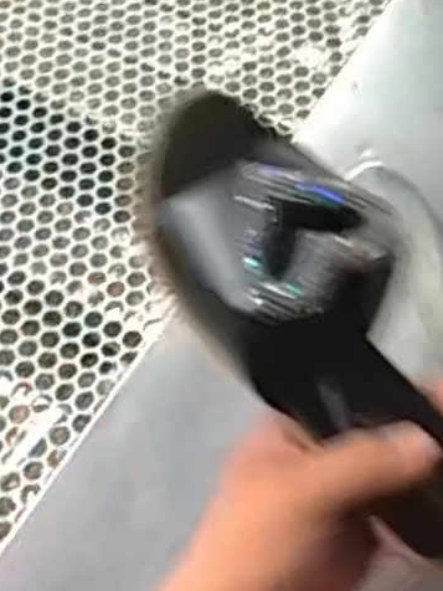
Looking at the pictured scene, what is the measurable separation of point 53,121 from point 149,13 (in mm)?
128

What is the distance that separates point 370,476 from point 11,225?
14.56 inches

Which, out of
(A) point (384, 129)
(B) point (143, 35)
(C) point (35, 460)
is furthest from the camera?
(B) point (143, 35)

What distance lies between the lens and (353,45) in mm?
720

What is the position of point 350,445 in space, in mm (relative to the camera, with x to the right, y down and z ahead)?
(51, 59, 371)

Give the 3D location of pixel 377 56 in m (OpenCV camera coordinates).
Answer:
(0.118, -0.180, 0.705)

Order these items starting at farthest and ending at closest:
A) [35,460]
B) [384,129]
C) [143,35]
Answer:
[143,35]
[384,129]
[35,460]

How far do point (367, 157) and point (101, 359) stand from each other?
0.22 m

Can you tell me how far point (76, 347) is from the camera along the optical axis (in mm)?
606

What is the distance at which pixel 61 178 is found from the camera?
0.67 m

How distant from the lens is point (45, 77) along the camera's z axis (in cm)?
72.3

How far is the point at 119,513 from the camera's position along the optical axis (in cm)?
51.5

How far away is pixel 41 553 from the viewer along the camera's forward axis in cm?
49.6

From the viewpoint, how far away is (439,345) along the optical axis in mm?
553

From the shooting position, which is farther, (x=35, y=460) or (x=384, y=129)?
(x=384, y=129)

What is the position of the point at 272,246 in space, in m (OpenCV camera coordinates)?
(0.020, -0.019, 0.358)

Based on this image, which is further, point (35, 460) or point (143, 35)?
point (143, 35)

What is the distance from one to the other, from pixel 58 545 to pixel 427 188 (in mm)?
330

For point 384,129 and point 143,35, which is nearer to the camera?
point 384,129

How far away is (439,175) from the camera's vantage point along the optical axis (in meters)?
0.63

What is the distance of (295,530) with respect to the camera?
1.200 ft

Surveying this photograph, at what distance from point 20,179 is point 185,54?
0.16m

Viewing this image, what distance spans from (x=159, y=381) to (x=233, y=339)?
0.589 ft
